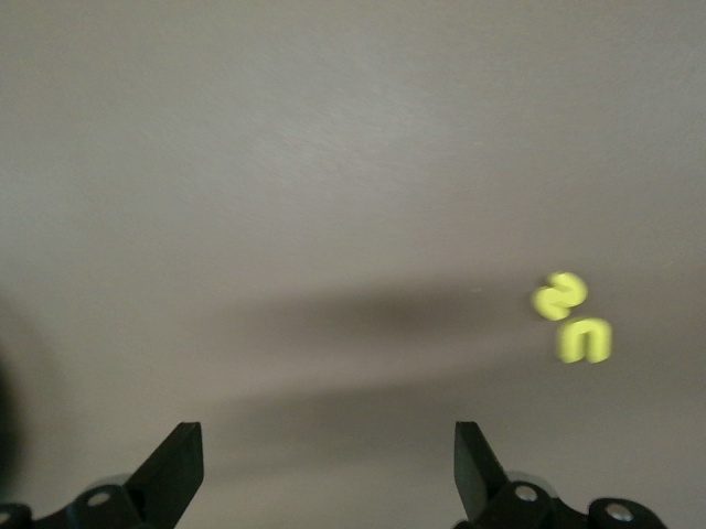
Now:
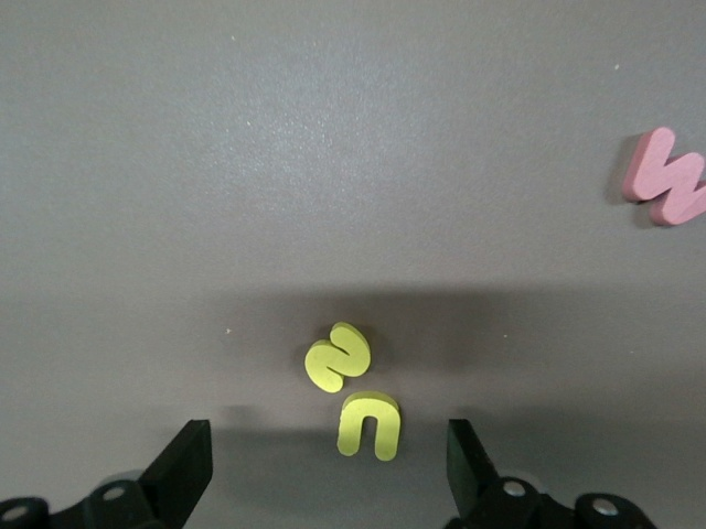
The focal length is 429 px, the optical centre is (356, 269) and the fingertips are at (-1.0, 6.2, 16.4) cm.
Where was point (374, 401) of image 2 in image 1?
[590, 321]
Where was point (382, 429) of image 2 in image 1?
[597, 339]
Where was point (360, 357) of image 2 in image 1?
[577, 292]
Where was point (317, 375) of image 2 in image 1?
[544, 310]
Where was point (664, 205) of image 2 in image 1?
out of view
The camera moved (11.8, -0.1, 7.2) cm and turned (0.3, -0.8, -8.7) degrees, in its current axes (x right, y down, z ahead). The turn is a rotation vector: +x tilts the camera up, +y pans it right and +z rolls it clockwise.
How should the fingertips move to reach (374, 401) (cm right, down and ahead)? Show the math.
Match in image 1: (590, 321)
Lens distortion: small
Without the rotation = (590, 321) rotated by (-0.3, 0.8, 8.7) degrees = (587, 359)
Shift in x = 587 - 374 = 213 px
Pixels from centre = 587 - 356 = 231 px
Depth = (focal length · move right - pixels from centre · move ahead) / shift = (429 · 11.8 - 231 · 7.2) / 213 = (5062.2 - 1663.2) / 213 = 3399 / 213 = 16.0 cm
Right of the camera = (x - centre x) · depth / focal length = (374 - 356) · 16.0 / 429 = 0.7 cm
Down from the camera = (y - centre y) · depth / focal length = (401 - 269) · 16.0 / 429 = 4.9 cm
Offset = (right, down, depth) - fingertips = (0.7, 4.9, 16.0) - (-1.0, 6.2, 16.4) = (1.7, -1.3, -0.4) cm
Would the fingertips close on that exact spot? maybe
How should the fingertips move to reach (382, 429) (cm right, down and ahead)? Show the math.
Match in image 1: (597, 339)
Lens distortion: small
Without the rotation = (597, 339) rotated by (-0.3, 0.8, 8.7) degrees = (591, 378)
Shift in x = 591 - 382 = 209 px
Pixels from centre = 591 - 356 = 235 px
Depth = (focal length · move right - pixels from centre · move ahead) / shift = (429 · 11.8 - 235 · 7.2) / 209 = (5062.2 - 1692) / 209 = 3370.2 / 209 = 16.1 cm
Right of the camera = (x - centre x) · depth / focal length = (382 - 356) · 16.1 / 429 = 1.0 cm
Down from the camera = (y - centre y) · depth / focal length = (429 - 269) · 16.1 / 429 = 6.0 cm
Offset = (right, down, depth) - fingertips = (1.0, 6.0, 16.1) - (-1.0, 6.2, 16.4) = (2.0, -0.2, -0.3) cm
Would the fingertips close on that exact spot? maybe
